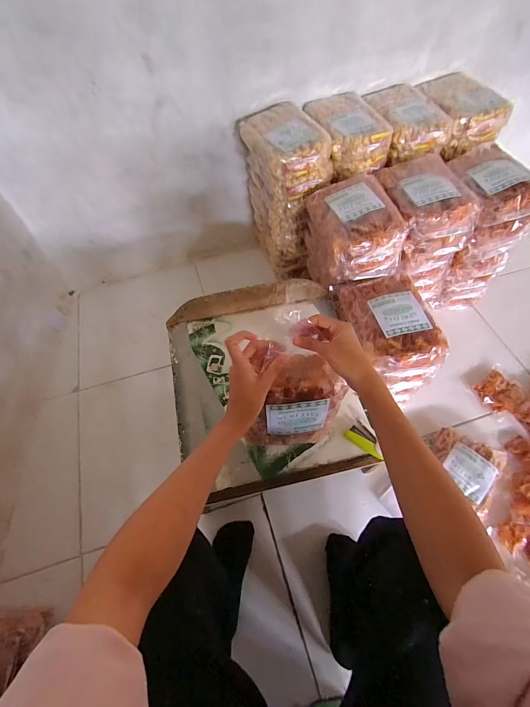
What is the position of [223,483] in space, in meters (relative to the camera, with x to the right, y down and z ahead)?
(-0.076, 0.237, 0.577)

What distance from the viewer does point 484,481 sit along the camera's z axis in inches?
26.48

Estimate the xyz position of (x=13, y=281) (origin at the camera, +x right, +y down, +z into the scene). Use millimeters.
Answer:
(-641, -184, 811)

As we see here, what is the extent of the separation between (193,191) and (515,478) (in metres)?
1.120

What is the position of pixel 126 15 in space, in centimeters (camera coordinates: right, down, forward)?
(-27.6, -67.2, 63.3)

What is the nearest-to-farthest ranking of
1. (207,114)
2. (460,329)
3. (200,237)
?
1. (207,114)
2. (460,329)
3. (200,237)

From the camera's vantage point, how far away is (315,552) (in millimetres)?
664

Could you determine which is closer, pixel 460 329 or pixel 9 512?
pixel 9 512

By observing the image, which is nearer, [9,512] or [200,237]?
[9,512]

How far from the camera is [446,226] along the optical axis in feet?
2.199

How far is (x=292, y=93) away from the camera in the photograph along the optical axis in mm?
829

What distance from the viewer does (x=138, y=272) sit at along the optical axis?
1105 mm

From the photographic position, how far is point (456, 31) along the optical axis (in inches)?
34.31

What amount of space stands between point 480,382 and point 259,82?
950 millimetres

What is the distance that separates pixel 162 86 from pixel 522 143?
1300mm

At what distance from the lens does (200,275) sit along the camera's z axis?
1.084 metres

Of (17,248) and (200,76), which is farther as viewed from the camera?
(17,248)

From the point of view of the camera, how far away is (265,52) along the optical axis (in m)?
0.744

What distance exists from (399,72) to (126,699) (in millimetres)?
1274

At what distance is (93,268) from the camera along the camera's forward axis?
1039 millimetres

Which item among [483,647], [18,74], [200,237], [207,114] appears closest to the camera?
[483,647]

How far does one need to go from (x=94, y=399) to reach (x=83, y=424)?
6.7 cm

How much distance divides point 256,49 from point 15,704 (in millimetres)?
1062
